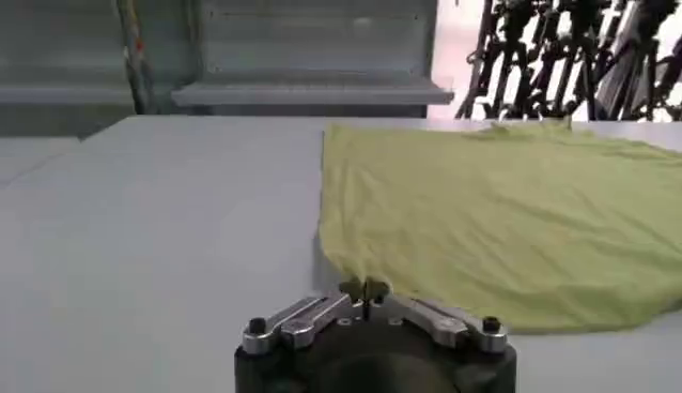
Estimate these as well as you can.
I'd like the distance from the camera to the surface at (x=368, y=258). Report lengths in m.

About 0.276 m

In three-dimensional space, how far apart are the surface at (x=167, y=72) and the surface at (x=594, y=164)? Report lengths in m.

About 1.135 m

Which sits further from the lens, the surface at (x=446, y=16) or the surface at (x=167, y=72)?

The surface at (x=446, y=16)

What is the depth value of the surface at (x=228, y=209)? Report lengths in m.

About 0.345 m

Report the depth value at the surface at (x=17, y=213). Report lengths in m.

About 0.329 m

